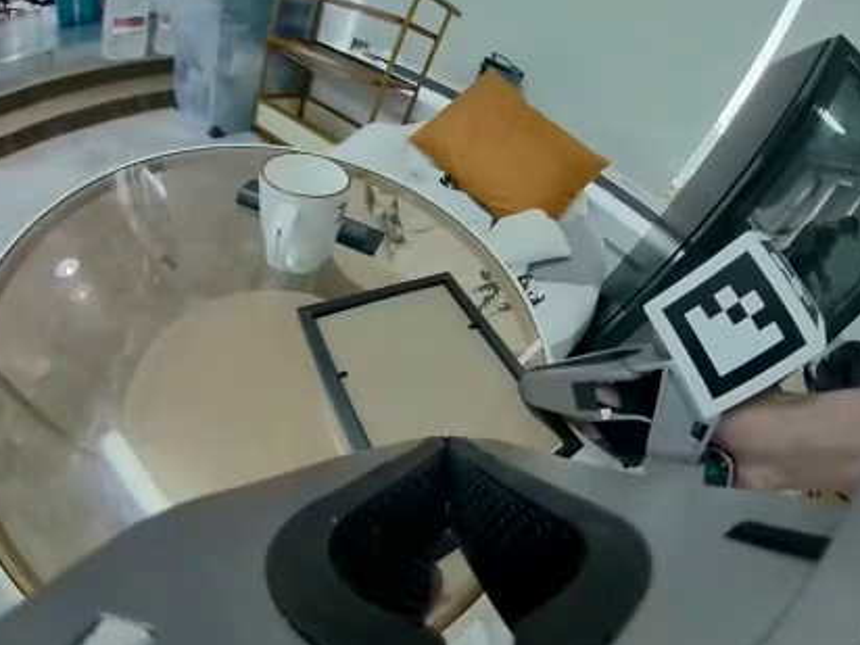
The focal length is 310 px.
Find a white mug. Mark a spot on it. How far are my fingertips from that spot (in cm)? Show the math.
Where the fingertips would meet: at (459, 428), depth ≈ 11.0 cm
White mug: at (303, 207), depth ≈ 23.0 cm
Forward = object depth - fingertip depth = 23.0 - 11.0 = 12.0 cm
Right of the fingertips ≈ -11.2 cm
Down from the fingertips ≈ -11.3 cm
Distance = √(forward² + right² + down²) = √(12.0² + (-11.2)² + (-11.3)²) = 19.9 cm
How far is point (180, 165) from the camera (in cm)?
35.4
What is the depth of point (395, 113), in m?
1.252
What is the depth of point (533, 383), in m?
0.221
